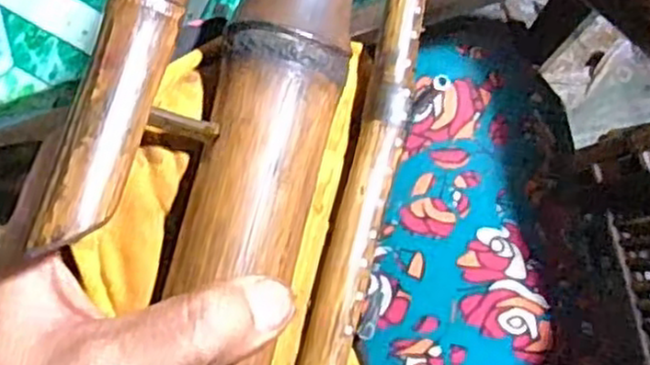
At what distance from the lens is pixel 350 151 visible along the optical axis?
0.929 feet

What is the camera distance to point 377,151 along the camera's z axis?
0.907ft

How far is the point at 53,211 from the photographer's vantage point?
198 millimetres

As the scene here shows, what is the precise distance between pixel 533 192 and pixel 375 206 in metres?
0.209

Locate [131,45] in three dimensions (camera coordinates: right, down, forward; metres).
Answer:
(-0.056, -0.041, 0.212)

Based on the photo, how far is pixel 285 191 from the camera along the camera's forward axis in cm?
23.2

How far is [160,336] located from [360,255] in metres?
0.091

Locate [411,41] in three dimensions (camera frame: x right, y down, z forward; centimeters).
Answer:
(3.6, -5.8, 28.6)

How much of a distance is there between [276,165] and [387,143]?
0.205 ft

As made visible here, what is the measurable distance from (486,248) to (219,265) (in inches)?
9.63

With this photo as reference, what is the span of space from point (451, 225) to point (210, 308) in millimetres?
255

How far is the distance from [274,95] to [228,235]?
0.151 ft

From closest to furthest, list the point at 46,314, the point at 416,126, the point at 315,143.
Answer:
the point at 46,314
the point at 315,143
the point at 416,126

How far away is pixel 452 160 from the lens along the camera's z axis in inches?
17.49

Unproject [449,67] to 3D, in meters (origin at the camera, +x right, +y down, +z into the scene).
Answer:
(0.083, -0.076, 0.465)

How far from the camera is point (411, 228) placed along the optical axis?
1.453ft

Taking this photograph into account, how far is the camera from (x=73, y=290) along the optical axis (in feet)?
0.713

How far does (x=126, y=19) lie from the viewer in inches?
8.21

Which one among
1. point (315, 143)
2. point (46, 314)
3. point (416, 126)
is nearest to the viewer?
point (46, 314)

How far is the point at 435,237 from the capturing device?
1.429ft

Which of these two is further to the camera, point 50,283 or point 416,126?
point 416,126
